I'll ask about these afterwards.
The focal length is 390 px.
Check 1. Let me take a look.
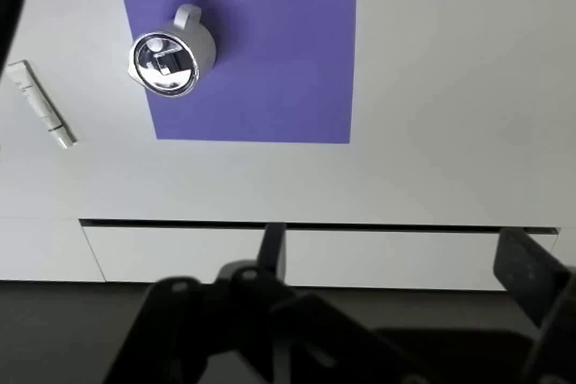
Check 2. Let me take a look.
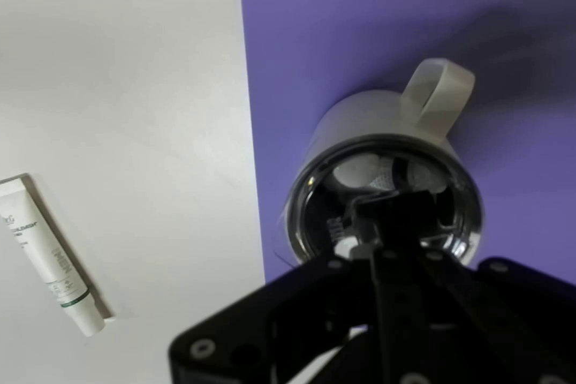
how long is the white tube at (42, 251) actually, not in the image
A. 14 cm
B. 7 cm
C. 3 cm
A.

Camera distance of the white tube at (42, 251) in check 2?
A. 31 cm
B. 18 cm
A.

